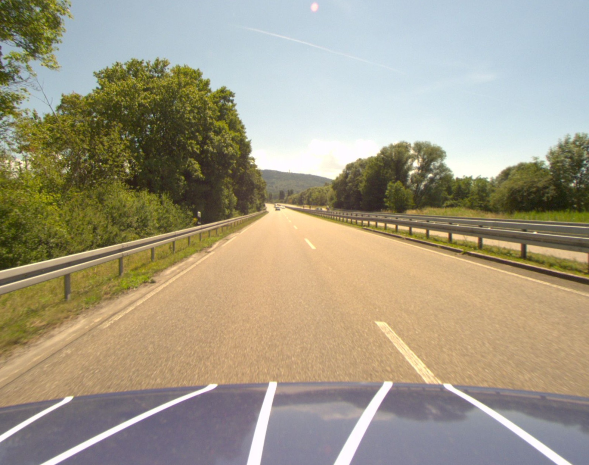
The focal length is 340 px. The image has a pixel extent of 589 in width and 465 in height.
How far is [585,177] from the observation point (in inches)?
1335

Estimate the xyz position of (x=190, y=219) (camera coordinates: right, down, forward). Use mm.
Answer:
(-7355, -948, 23150)

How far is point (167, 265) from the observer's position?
9347 millimetres

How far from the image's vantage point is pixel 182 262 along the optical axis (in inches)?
398

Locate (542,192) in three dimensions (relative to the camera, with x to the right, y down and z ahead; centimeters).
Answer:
(2315, -391, 3356)

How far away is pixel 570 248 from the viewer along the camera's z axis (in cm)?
774

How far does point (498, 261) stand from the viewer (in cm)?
920

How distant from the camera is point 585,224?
2642 centimetres

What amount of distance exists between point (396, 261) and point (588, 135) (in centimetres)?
3388

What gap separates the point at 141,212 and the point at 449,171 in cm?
7843

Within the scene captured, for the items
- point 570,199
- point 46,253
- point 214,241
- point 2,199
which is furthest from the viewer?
point 570,199

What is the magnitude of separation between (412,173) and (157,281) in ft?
251

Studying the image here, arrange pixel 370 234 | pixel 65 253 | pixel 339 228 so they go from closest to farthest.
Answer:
pixel 65 253
pixel 370 234
pixel 339 228

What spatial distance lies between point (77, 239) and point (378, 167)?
74.6m

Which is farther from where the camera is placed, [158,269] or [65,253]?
[65,253]

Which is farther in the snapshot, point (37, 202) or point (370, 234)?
point (370, 234)

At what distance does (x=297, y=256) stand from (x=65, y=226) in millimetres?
7935

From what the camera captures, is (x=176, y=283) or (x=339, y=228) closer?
(x=176, y=283)

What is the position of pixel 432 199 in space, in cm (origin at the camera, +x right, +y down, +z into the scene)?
(3188, -804, 8193)

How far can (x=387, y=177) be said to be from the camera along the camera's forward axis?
7858cm

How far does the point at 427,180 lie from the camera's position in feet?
253

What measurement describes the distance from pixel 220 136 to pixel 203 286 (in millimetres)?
22996

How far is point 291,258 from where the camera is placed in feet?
36.7
